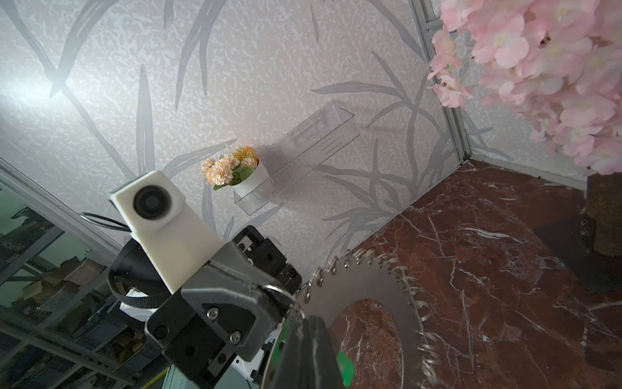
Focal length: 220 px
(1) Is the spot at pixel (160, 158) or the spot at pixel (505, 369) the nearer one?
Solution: The spot at pixel (505, 369)
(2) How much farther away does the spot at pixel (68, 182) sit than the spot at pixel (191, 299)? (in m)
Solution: 0.401 metres
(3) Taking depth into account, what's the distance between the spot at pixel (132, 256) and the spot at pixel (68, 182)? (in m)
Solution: 0.553 metres
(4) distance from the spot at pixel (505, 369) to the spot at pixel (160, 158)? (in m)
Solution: 0.818 metres
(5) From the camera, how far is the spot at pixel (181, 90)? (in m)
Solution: 0.535 metres
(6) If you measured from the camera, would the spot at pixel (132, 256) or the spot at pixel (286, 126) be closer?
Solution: The spot at pixel (132, 256)
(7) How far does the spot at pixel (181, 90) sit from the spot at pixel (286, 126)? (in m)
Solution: 0.266 metres
